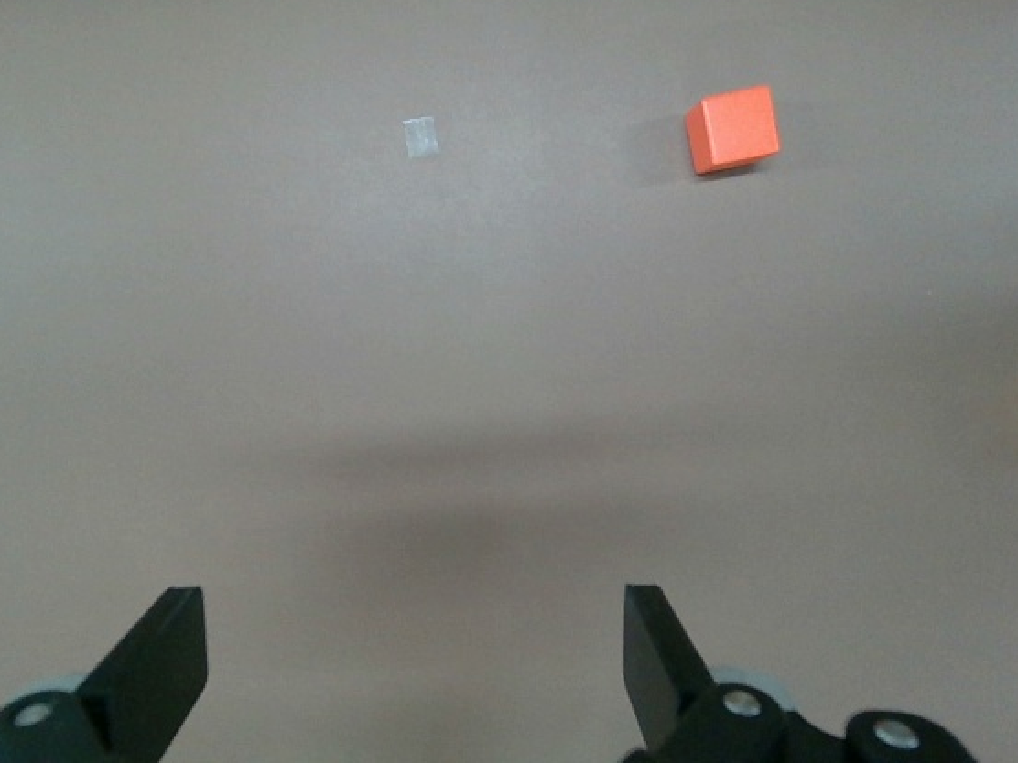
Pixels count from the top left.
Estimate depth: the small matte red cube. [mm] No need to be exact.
roughly 512 millimeters
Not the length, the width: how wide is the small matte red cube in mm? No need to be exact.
roughly 61 millimeters
